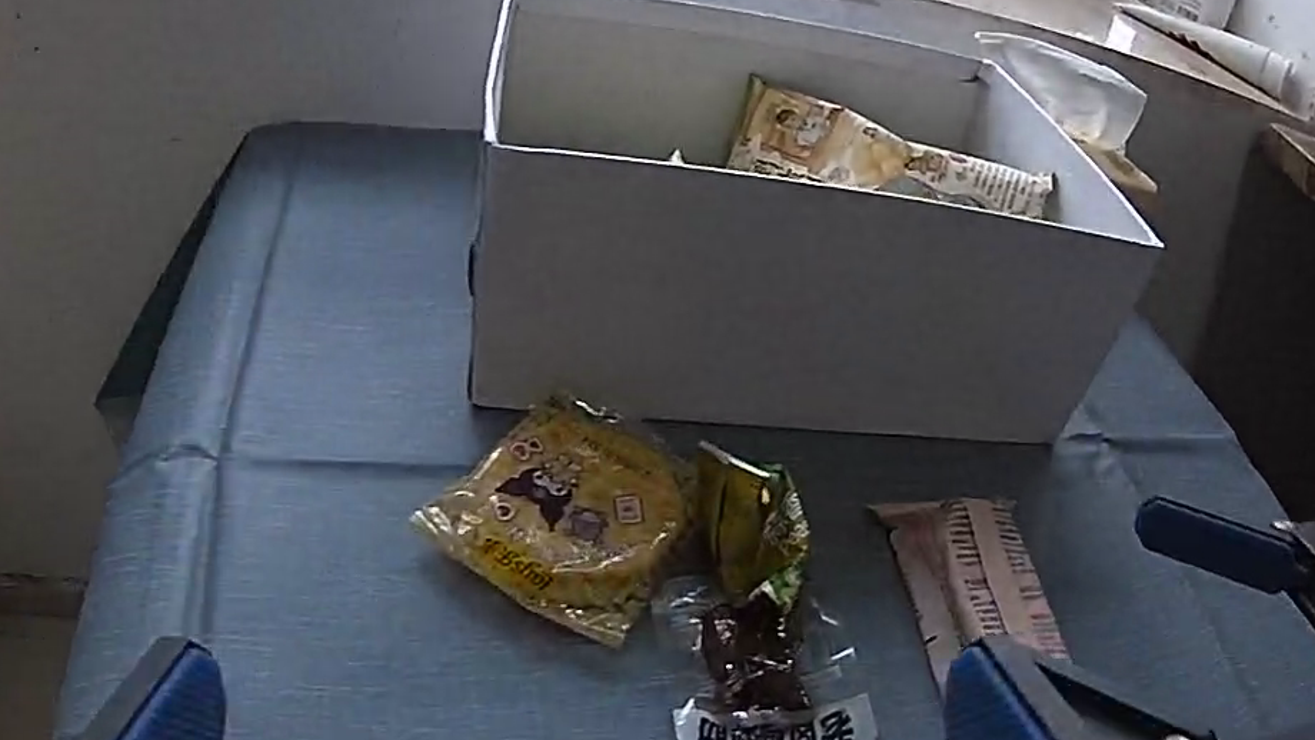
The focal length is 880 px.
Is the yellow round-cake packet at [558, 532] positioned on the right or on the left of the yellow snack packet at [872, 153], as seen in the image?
Left.
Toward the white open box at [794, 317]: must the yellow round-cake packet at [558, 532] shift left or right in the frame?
Right.
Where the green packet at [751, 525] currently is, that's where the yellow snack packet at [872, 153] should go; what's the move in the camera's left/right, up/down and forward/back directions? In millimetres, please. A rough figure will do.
92 millimeters left / 164 millimeters down / 143 millimeters back.
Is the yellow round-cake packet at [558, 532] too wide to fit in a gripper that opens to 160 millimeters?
No.
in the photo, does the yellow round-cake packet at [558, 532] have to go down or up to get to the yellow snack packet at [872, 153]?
Up.
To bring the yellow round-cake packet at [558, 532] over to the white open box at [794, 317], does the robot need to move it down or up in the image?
Up.
